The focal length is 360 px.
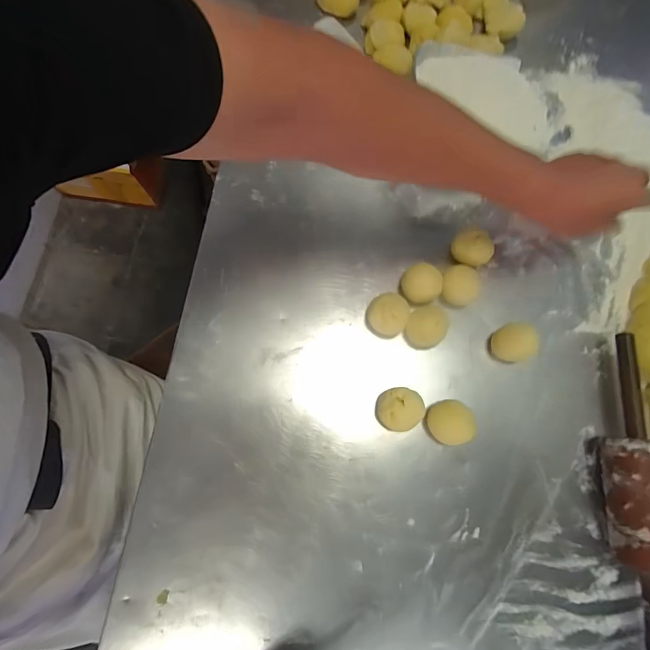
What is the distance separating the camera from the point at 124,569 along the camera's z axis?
368 millimetres

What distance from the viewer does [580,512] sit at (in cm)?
37.9

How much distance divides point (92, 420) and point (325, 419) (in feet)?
0.887

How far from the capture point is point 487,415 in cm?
41.0

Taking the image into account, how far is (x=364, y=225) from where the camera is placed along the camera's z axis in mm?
464

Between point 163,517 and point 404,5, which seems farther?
point 404,5

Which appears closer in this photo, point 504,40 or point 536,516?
point 536,516

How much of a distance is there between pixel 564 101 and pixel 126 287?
4.565 ft

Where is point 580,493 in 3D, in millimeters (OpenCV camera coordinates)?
(271, 178, 384)

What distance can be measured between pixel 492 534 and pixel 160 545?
345mm

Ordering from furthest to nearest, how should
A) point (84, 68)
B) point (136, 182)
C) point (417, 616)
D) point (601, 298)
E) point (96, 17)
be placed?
1. point (136, 182)
2. point (601, 298)
3. point (417, 616)
4. point (84, 68)
5. point (96, 17)

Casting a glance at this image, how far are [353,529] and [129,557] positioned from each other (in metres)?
0.230

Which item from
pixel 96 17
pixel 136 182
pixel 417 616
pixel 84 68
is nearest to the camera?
pixel 96 17

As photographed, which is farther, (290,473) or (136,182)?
(136,182)

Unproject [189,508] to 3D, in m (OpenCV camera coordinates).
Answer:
(-0.143, 0.194, 0.383)

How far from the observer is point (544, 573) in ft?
1.207

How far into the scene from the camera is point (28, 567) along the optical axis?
0.384m

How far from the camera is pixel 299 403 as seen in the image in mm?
413

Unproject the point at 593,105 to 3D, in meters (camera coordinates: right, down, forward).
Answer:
(0.363, -0.296, 0.489)

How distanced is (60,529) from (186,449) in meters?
0.177

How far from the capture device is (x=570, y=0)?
0.534 meters

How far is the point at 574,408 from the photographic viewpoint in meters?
0.403

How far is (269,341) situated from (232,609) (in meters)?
0.276
